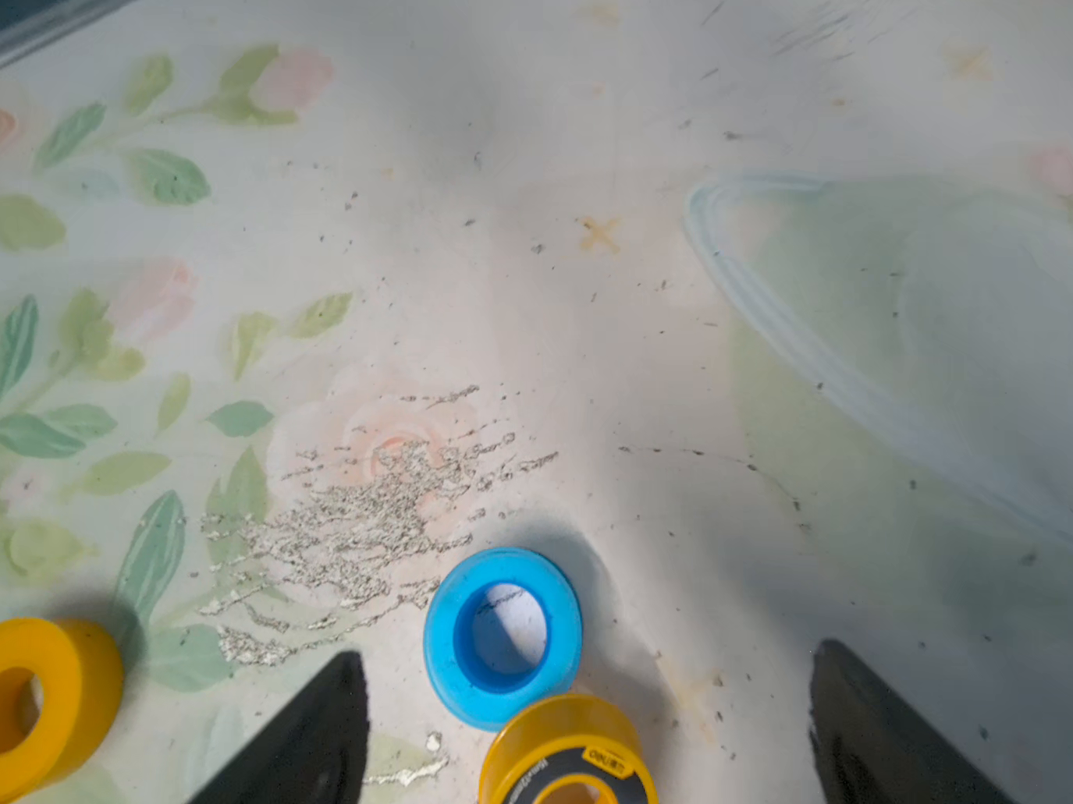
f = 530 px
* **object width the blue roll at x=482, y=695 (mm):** 56
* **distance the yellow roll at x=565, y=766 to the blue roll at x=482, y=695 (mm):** 35
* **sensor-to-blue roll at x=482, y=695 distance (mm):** 179
